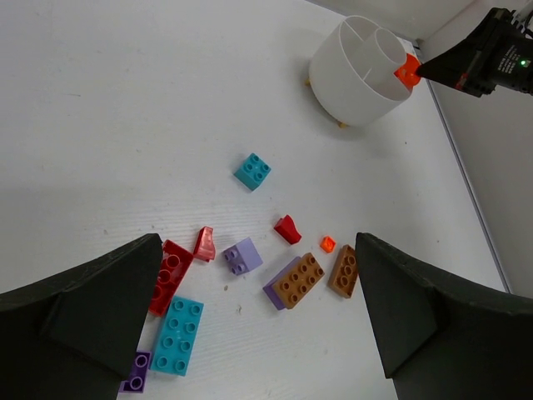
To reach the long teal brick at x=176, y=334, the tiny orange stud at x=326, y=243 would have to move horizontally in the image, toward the left.
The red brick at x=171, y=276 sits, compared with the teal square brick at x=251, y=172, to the left in the photo.
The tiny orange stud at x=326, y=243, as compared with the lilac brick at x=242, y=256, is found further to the right in the image.
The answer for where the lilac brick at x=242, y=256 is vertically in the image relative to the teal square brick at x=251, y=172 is down.
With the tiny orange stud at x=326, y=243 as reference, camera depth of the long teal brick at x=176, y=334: closer.
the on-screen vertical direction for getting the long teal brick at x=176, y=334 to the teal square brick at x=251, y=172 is up
